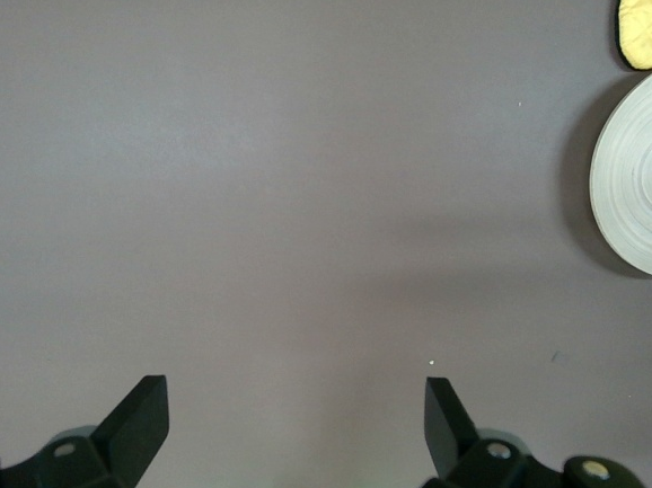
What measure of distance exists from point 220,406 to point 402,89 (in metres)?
0.536

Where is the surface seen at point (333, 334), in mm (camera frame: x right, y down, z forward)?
(11, 134, 651)

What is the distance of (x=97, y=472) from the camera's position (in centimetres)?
10.2

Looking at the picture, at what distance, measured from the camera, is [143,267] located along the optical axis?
2.069 feet

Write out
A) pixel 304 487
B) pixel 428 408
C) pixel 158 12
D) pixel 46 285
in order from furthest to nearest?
pixel 304 487, pixel 46 285, pixel 158 12, pixel 428 408

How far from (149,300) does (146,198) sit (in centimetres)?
14.9

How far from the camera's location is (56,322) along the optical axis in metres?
0.643

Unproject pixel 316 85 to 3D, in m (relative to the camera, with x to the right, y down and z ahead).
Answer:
(-0.013, -0.217, 0.592)

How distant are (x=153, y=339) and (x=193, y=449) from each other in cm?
18.6

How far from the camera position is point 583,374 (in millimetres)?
669

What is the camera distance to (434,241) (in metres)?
0.631

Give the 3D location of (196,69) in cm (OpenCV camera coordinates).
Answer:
(-17.5, -23.7, 58.7)

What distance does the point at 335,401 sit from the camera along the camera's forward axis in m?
0.669

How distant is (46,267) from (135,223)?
14.9 cm

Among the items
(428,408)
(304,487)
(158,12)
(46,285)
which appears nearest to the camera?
(428,408)

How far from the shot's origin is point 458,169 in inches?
24.19

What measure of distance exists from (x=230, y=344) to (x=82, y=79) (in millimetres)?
425

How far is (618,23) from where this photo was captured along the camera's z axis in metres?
0.578

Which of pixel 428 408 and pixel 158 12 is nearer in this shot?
pixel 428 408

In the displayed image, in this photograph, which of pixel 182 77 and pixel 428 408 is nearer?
pixel 428 408

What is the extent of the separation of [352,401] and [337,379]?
1.71 inches

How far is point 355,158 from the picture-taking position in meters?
0.609

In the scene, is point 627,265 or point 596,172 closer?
point 596,172
